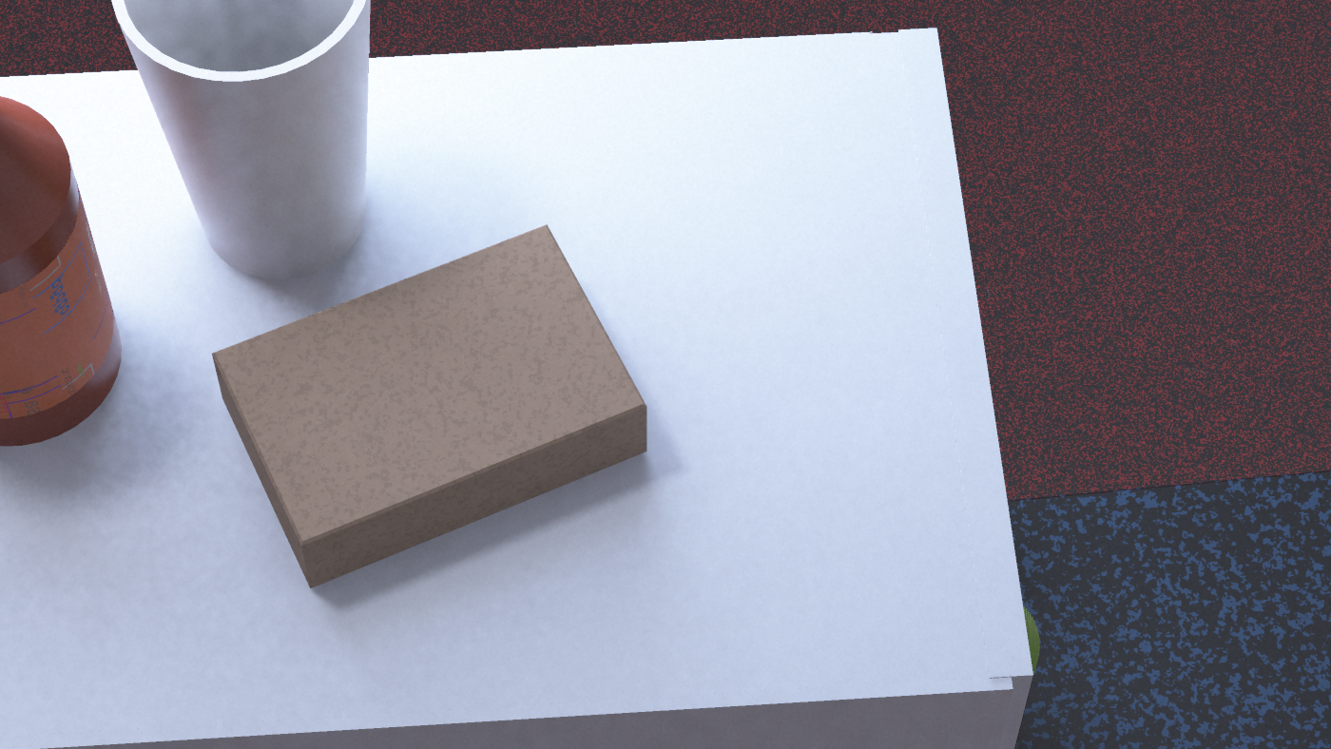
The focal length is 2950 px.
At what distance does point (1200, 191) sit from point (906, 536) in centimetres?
180.6

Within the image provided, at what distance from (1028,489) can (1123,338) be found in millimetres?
170

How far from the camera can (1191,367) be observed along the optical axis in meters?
2.461

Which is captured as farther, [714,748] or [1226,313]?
[1226,313]

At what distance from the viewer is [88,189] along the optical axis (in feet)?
2.831

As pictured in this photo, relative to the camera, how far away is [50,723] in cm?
77.4

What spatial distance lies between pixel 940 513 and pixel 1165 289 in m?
1.732

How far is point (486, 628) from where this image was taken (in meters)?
0.789

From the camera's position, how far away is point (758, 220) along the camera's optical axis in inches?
33.80

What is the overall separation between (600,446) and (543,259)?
0.057 m

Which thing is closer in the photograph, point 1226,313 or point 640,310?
point 640,310

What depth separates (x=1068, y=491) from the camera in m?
2.398

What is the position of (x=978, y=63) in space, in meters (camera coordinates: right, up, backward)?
(0.279, 0.277, -2.626)

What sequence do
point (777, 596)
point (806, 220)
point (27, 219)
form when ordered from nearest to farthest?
point (27, 219) → point (777, 596) → point (806, 220)

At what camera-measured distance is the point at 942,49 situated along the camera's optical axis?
103.68 inches

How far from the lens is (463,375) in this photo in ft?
2.625

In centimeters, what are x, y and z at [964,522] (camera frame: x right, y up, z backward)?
(8.2, -4.0, -80.7)
